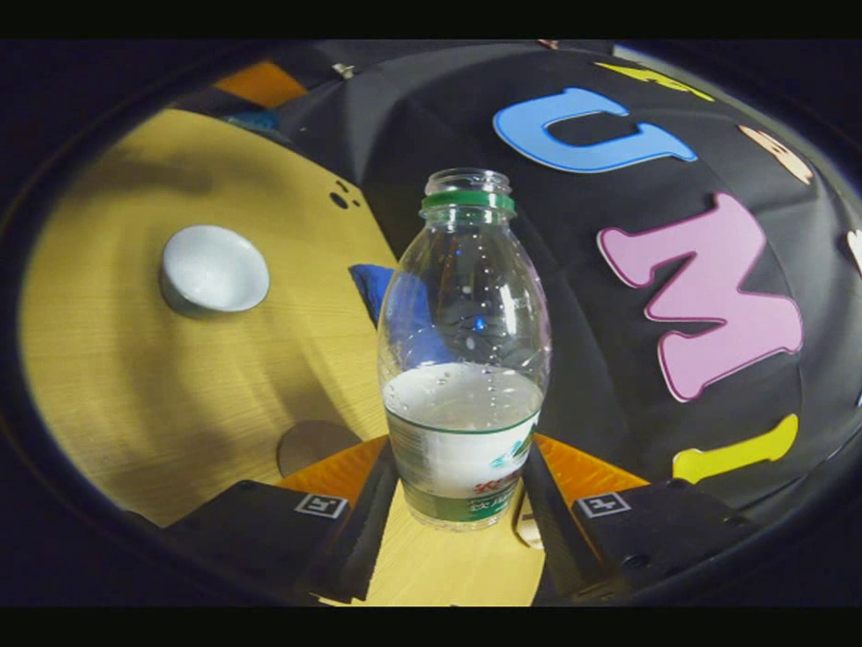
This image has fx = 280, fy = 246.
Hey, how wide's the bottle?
Approx. 61 millimeters
